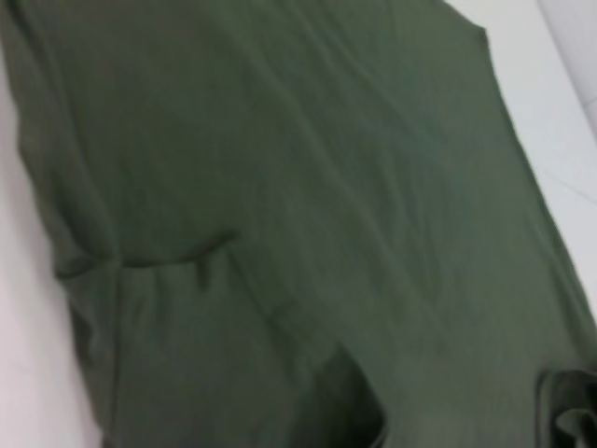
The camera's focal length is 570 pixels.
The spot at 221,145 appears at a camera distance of 11.2 in.
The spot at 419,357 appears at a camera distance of 12.6 in.
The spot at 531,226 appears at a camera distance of 20.7 in.
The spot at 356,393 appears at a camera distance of 10.7 in.
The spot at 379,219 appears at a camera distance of 14.0 in.
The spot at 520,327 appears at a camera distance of 16.6 in.
